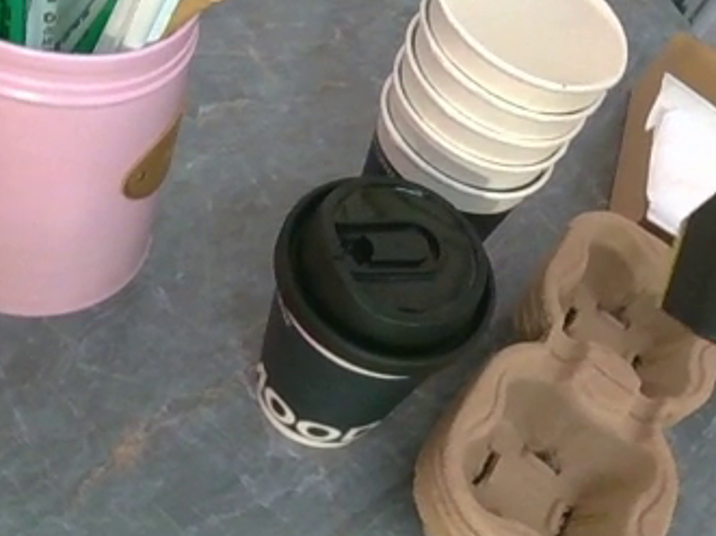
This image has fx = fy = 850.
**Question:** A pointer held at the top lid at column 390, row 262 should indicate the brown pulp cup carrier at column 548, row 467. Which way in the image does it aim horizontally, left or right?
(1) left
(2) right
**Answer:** 2

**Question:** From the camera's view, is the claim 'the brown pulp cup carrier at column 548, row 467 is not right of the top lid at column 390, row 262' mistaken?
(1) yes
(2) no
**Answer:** 1

